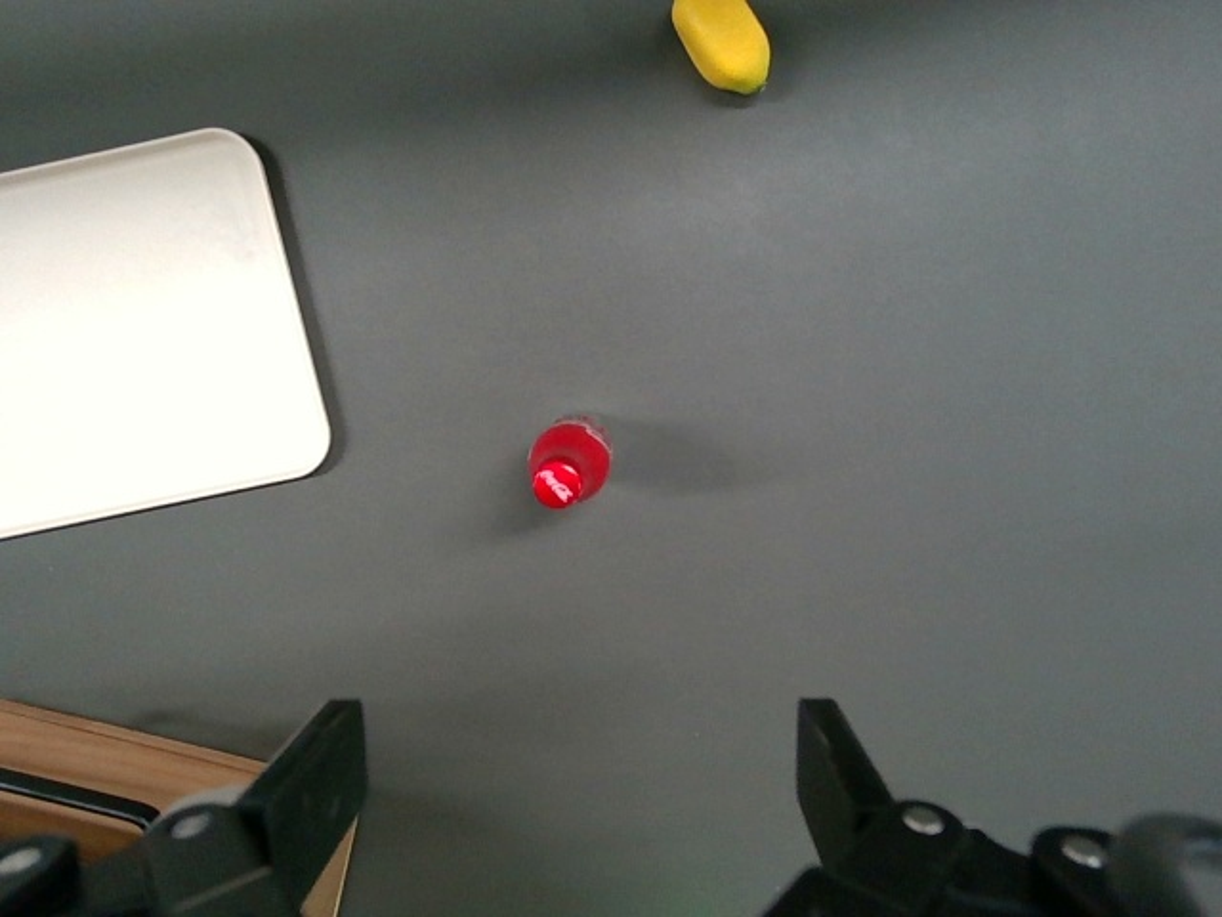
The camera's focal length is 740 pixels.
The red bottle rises 14.7 centimetres from the table.
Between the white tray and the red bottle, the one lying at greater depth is the white tray.
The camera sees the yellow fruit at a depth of 51.4 centimetres.
